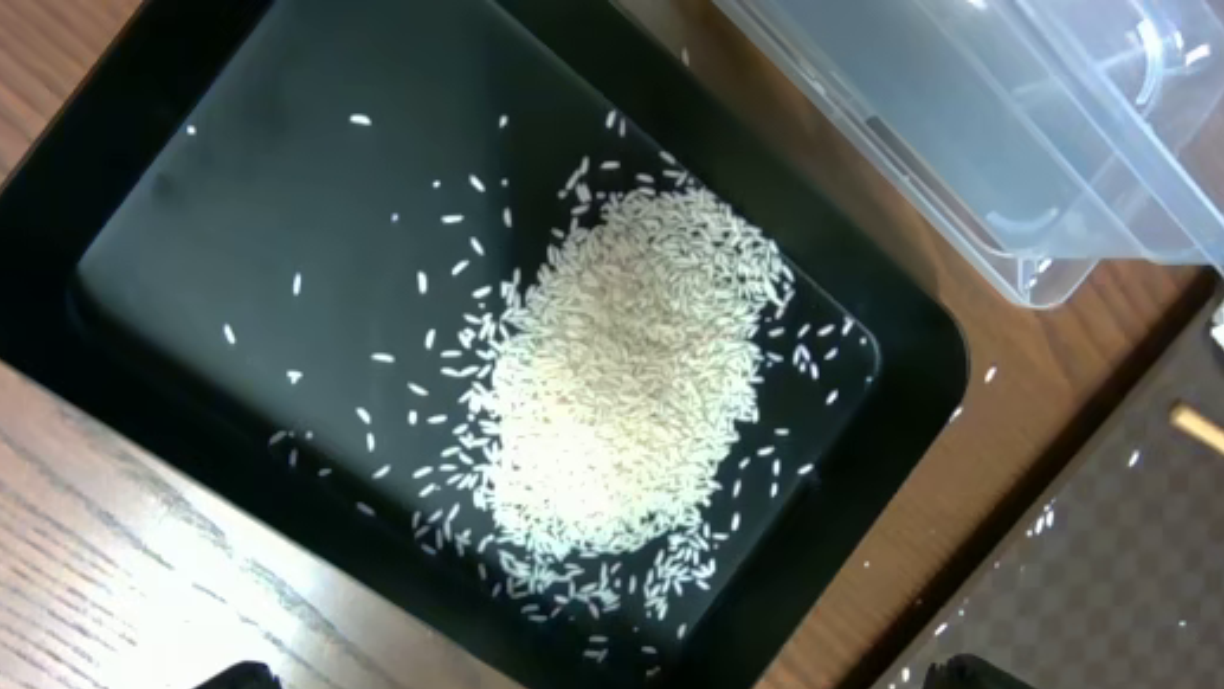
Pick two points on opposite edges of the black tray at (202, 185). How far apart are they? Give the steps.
Physical span ≈ 27.5 cm
Opposite edges: (107, 58), (866, 532)
Span in the image = √((866 - 107)² + (532 - 58)²) = 895 px
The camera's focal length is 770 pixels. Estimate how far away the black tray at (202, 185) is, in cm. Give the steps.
Depth = focal length × physical span / span in the image = 770 × 27.5 / 895 = 23.7 cm
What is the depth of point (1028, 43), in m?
0.197
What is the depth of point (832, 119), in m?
0.287
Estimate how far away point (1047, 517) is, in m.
0.330
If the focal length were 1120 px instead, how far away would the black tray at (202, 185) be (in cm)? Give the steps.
Depth = focal length × physical span / span in the image = 1120 × 27.5 / 895 = 34.4 cm
